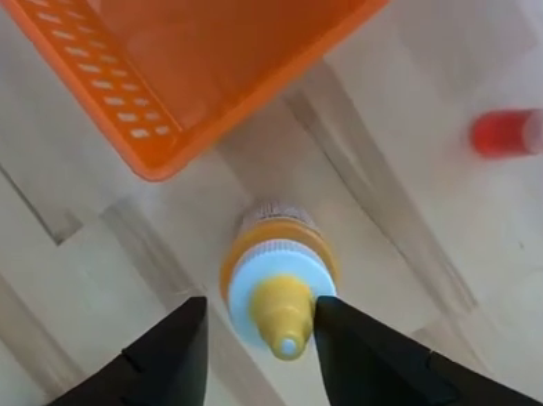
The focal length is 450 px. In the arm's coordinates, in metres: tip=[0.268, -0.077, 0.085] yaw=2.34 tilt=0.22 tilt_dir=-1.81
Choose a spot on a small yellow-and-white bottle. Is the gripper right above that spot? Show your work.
Small yellow-and-white bottle: at (279, 265)
Where the gripper would land: (274, 321)
Offset right in the picture ≈ 0.001 m
Offset up in the picture ≈ 0.013 m
Picture right, in the arm's axes = (cos(yaw), sin(yaw)) = (cos(2.34), sin(2.34)) = (-0.696, 0.718)
Picture up, in the arm's axes = (-sin(yaw), cos(yaw)) = (-0.718, -0.696)
Move = offset right × picture right + offset up × picture up = 0.001 × (-0.696, 0.718) + 0.013 × (-0.718, -0.696) = (-0.010, -0.008) m
New position = tip + move = (0.268, -0.077) + (-0.010, -0.008) = (0.258, -0.085) m
Length of the move = √((-0.010)² + (-0.008)²) = 0.013 m
Lined up (within 0.02 m)? 0.013 < 0.02, so yes
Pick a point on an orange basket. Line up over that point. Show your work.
Orange basket: at (172, 64)
Where the gripper would land: (274, 321)
Offset right in the picture ≈ -0.047 m
Offset up in the picture ≈ 0.081 m
Picture right, in the arm's axes = (cos(yaw), sin(yaw)) = (cos(2.34), sin(2.34)) = (-0.696, 0.718)
Picture up, in the arm's axes = (-sin(yaw), cos(yaw)) = (-0.718, -0.696)
Move = offset right × picture right + offset up × picture up = -0.047 × (-0.696, 0.718) + 0.081 × (-0.718, -0.696) = (-0.025, -0.090) m
New position = tip + move = (0.268, -0.077) + (-0.025, -0.090) = (0.243, -0.167) m
Length of the move = √((-0.025)² + (-0.090)²) = 0.093 m
Lined up to begin with (within 0.02 m)? 0.093 ≥ 0.02, so no
